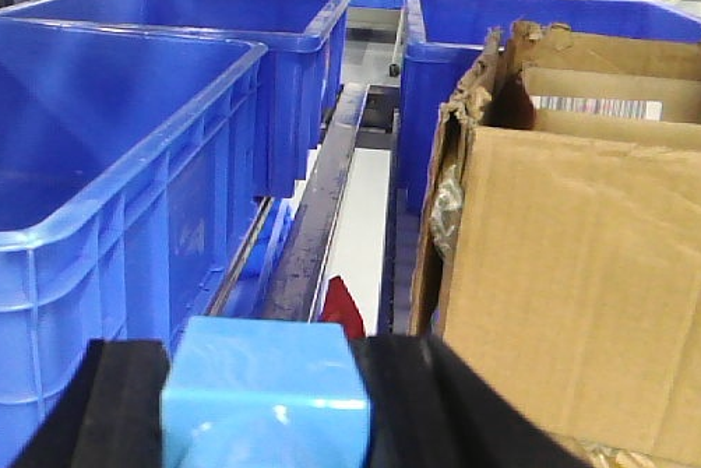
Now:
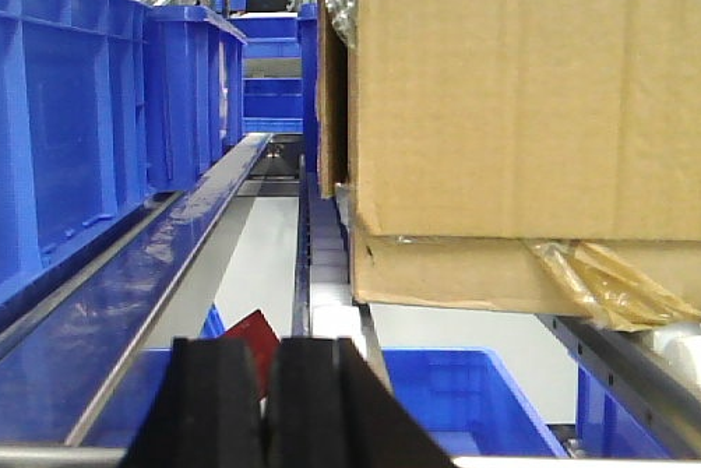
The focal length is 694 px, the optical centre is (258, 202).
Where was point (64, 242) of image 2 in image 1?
[186, 316]
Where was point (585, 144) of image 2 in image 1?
[642, 383]
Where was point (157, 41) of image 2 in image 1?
[268, 69]
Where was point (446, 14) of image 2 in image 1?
[536, 261]
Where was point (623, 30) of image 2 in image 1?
[696, 305]
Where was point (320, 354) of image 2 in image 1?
on the gripper
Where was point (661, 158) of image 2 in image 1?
out of view
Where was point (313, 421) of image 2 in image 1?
on the gripper
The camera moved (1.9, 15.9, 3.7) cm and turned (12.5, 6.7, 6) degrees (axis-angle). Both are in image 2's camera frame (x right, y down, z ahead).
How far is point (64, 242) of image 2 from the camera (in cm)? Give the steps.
In image 1: (186, 316)
Lens distortion: small
Corrected for the turn = (186, 316) rotated by (-12.5, -6.7, -6) degrees = (117, 496)
Parallax in y = 496 − 242 = 254 px
Pixels from centre = 496 − 202 = 294 px
Depth = (focal length × move down − pixels from centre × move ahead) / parallax = (694 × 15.9 − 294 × 3.7) / 254 = (11034.6 − 1087.8) / 254 = 9946.8 / 254 = 39.2 cm
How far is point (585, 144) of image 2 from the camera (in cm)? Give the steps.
In image 1: (642, 383)
Lens distortion: small
Corrected for the turn = (642, 383) rotated by (-12.5, -6.7, -6) degrees = (591, 501)
Parallax in y = 501 − 144 = 357 px
Pixels from centre = 501 − 202 = 299 px
Depth = (focal length × move down − pixels from centre × move ahead) / parallax = (694 × 15.9 − 299 × 3.7) / 357 = (11034.6 − 1106.3) / 357 = 9928.3 / 357 = 27.8 cm
